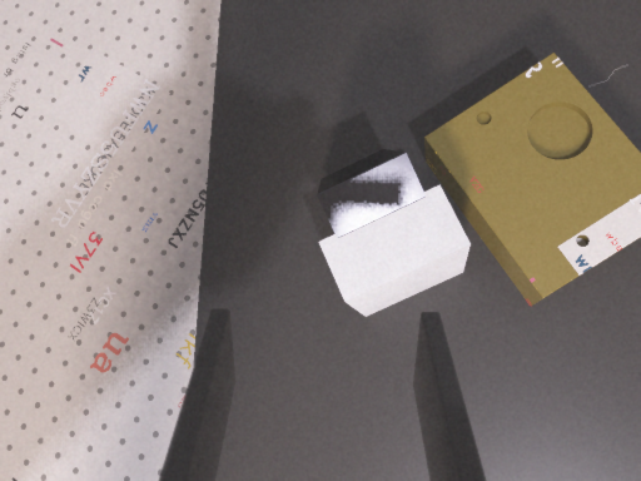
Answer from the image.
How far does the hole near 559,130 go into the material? ~0.6 centimetres.
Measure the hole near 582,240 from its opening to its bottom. ~0.8 centimetres.
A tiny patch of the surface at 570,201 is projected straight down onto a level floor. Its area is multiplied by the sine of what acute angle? ~90°.
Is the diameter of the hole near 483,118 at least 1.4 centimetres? No.
